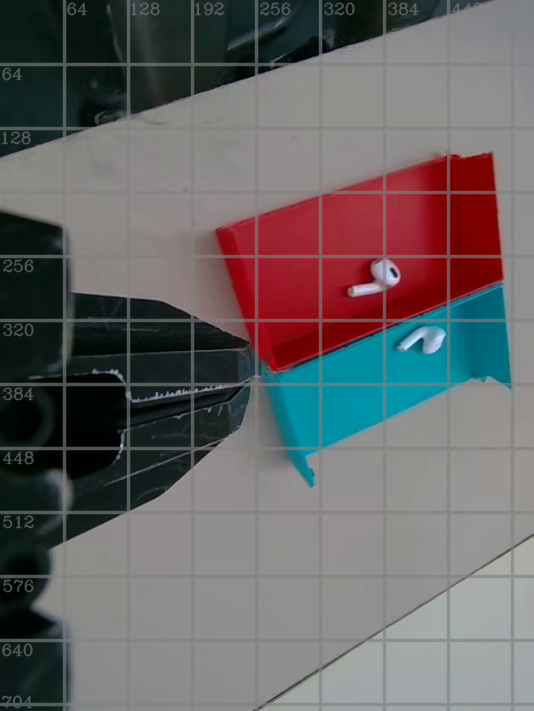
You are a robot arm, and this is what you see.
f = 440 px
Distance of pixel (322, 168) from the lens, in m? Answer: Around 0.240 meters.
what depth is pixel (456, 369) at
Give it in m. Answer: Around 0.305 meters.
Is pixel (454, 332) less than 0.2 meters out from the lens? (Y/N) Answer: N.
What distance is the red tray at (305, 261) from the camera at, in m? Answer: Around 0.247 meters.
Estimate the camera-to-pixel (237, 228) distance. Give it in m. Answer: Around 0.229 meters.
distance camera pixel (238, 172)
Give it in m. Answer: Around 0.227 meters.
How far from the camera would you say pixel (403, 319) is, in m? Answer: Around 0.247 meters.
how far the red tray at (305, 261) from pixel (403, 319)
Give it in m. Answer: Around 0.064 meters.
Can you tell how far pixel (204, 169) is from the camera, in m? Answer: Around 0.221 meters.
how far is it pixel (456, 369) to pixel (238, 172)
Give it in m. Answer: Around 0.197 meters.
